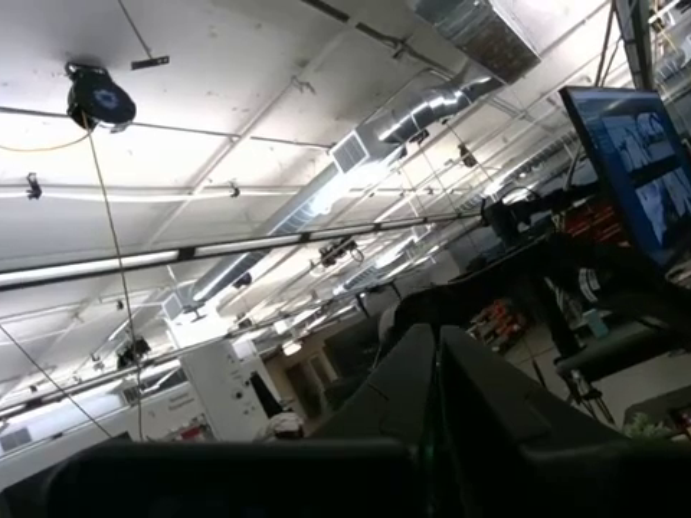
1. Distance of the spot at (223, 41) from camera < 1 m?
No
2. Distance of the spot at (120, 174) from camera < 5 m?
Yes
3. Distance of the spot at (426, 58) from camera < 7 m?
Yes
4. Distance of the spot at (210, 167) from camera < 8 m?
Yes
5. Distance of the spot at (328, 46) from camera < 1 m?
No
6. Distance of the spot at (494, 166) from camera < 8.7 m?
Yes
